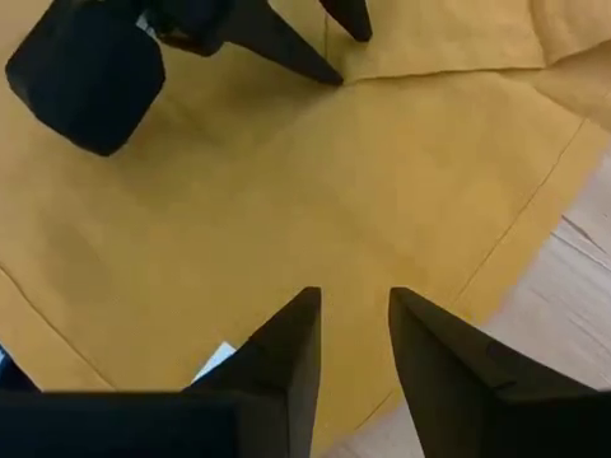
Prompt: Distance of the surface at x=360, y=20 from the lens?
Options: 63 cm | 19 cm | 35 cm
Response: 19 cm

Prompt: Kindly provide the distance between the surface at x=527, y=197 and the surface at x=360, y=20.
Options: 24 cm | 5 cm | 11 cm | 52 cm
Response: 11 cm

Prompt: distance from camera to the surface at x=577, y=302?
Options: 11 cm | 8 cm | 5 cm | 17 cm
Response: 17 cm

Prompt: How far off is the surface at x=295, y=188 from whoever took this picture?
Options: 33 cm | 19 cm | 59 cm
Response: 19 cm

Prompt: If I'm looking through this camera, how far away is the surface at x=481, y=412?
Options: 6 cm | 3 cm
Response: 6 cm

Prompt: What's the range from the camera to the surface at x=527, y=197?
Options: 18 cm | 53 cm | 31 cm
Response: 18 cm

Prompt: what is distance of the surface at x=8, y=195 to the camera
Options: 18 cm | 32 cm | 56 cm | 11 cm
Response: 18 cm

